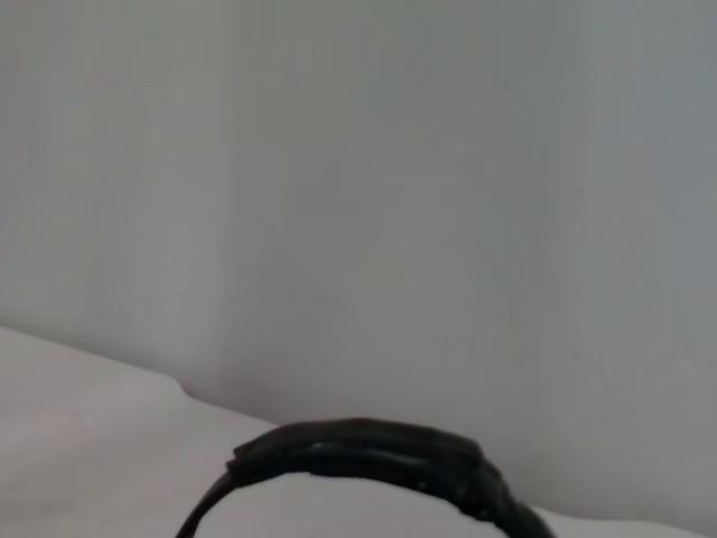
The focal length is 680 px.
Question: Tell me the distance from the camera to point [121, 404]. (in millimeters) Roughly is fine. Say it as you would aloud.
Answer: five hundred forty-seven millimetres

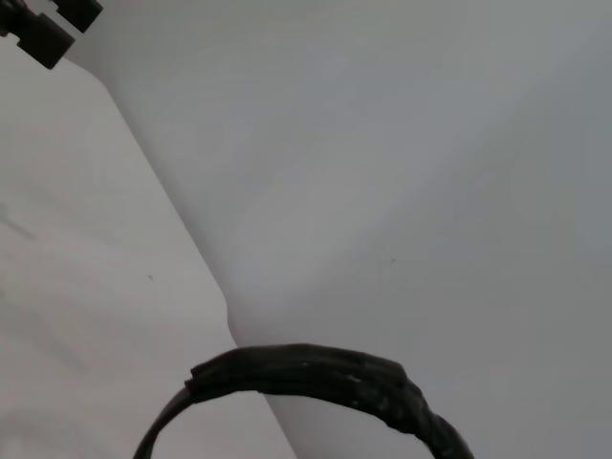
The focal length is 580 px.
Question: Tell me the distance from the camera to point [165, 366]. (in millimeters) Roughly is fine. Say it as you would aloud.
Answer: four hundred fifteen millimetres

